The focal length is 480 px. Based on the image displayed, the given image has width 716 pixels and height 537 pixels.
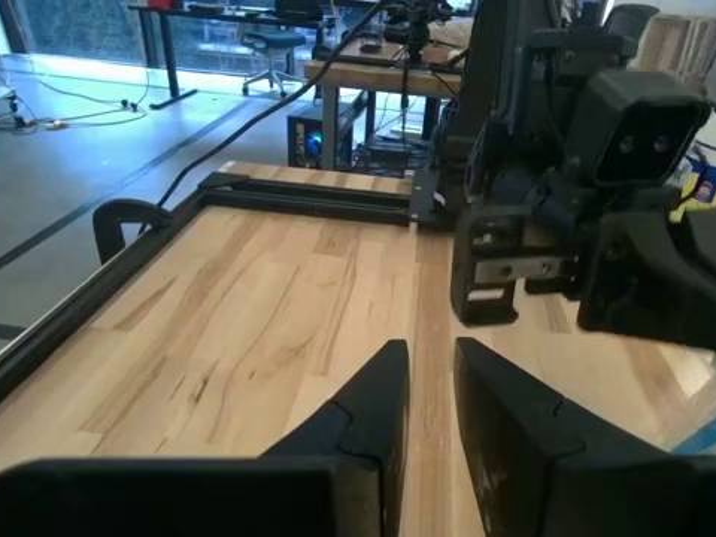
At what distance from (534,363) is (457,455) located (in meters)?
0.145

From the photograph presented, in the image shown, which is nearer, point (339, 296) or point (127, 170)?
point (339, 296)

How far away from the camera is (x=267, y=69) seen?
4.784m

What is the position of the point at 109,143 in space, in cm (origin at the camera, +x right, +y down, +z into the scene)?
(-178.0, -89.6, 359.1)

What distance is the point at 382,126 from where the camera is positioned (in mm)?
3394

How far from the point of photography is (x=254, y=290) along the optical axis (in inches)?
21.76

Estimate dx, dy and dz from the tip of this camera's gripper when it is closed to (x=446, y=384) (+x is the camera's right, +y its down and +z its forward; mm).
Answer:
(63, 85, 325)

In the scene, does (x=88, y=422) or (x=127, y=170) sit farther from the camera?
(x=127, y=170)

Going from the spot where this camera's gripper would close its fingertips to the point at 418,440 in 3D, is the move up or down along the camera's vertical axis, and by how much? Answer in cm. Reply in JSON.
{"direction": "down", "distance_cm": 11.6}

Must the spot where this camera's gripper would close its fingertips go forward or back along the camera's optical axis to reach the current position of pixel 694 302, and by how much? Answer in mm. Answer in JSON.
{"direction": "forward", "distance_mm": 71}

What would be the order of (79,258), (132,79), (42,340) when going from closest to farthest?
(42,340), (79,258), (132,79)

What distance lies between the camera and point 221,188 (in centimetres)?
75.1

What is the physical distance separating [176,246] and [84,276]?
175.4 centimetres

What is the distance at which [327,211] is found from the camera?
28.43 inches

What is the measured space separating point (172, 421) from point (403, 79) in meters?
1.675

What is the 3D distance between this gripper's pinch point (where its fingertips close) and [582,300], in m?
0.144

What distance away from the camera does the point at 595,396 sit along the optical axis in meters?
0.423

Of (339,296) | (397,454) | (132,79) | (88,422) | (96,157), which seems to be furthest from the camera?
(132,79)

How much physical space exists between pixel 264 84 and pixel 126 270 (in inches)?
190.16

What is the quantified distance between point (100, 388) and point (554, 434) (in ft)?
1.426

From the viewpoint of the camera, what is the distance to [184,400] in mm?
408

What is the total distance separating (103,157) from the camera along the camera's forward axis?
132.02 inches

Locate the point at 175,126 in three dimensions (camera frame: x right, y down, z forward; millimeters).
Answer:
(-1477, -1158, 4031)

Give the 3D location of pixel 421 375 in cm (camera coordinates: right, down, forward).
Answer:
(5.9, 9.8, 44.2)

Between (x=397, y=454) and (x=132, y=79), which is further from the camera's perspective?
(x=132, y=79)

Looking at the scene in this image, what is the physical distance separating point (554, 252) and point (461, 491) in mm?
207

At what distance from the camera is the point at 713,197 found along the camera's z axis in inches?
19.97
